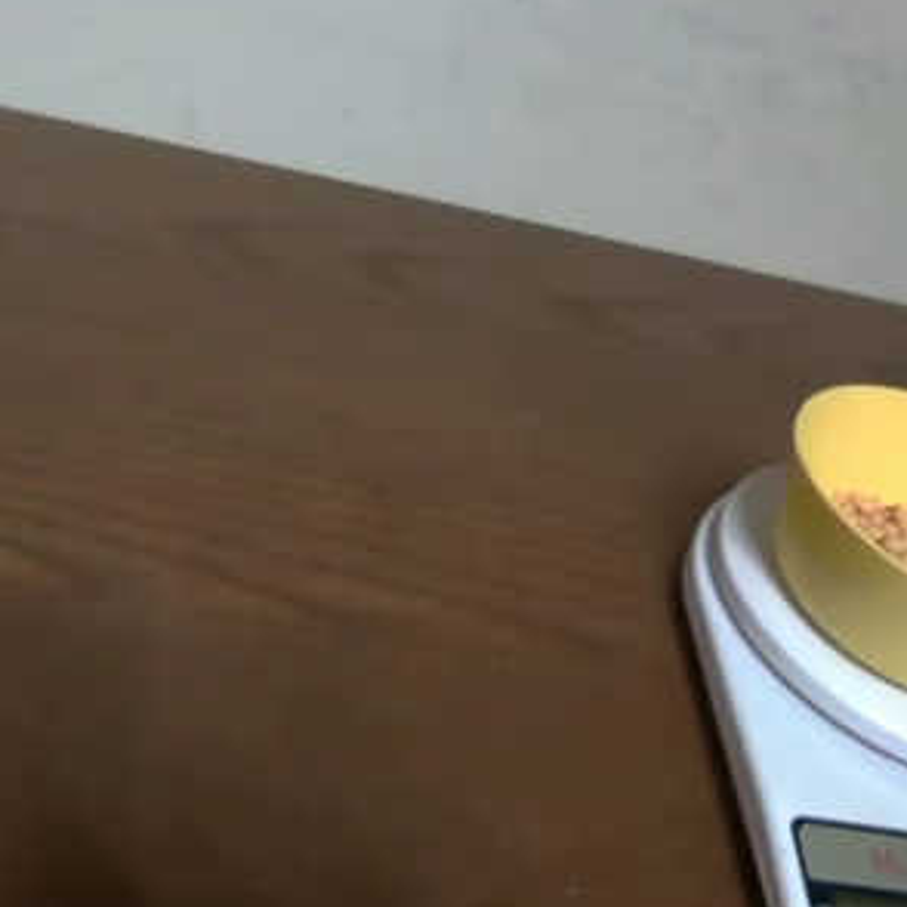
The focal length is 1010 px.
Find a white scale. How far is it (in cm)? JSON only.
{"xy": [822, 723], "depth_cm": 30.2}
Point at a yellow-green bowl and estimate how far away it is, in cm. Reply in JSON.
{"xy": [896, 445], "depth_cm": 37.1}
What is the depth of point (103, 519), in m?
0.33
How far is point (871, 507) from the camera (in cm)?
36.4
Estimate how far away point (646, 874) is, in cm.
27.2
